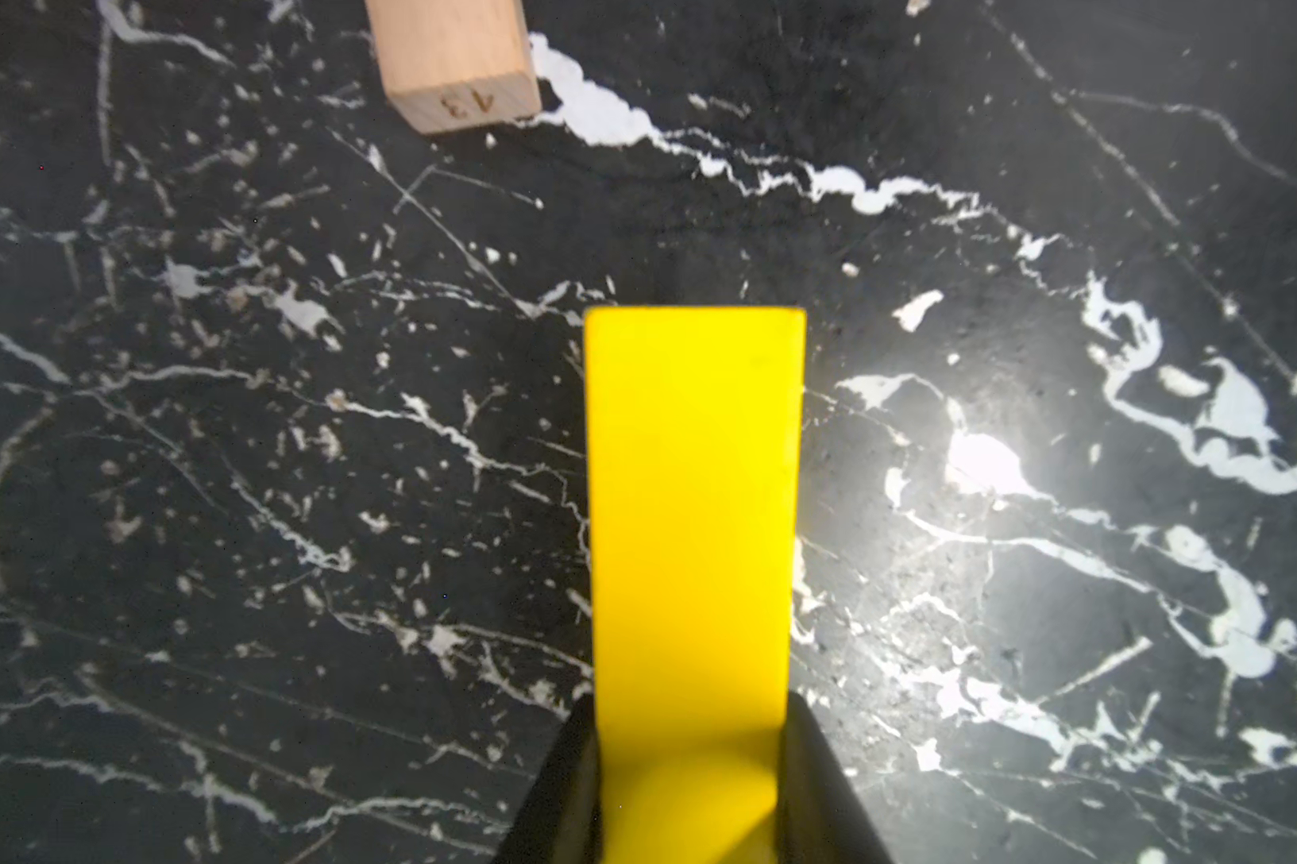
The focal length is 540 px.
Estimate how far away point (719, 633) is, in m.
0.066
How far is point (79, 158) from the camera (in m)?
0.100
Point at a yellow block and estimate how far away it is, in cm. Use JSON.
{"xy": [692, 376], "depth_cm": 5.9}
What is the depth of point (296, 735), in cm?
10.7
